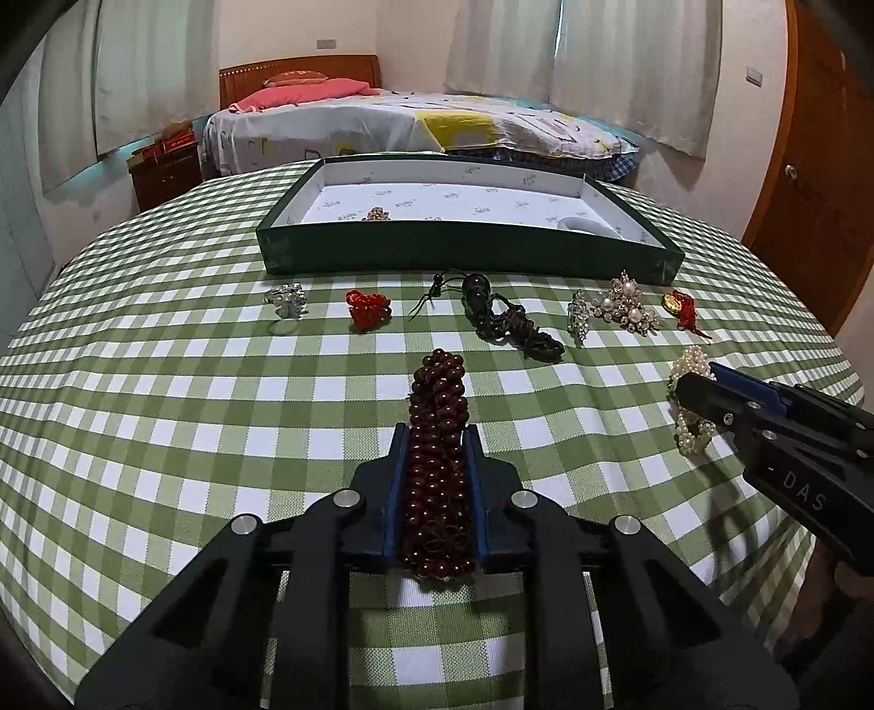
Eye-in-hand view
Question: left or right: which way does the pearl-and-gold brooch seen at (626, 308) go to reach the green tray seen at (383, 256)?
A. left
B. right
Answer: A

Question: Would a finger opening of 1 centimetre be too small for the red knot seen at (369, 308)?
A. Yes
B. No
Answer: A

Question: Imagine someone sliding the red knot seen at (369, 308) over to the crystal brooch seen at (578, 317). Right or left, in the image?
A. left
B. right
Answer: B

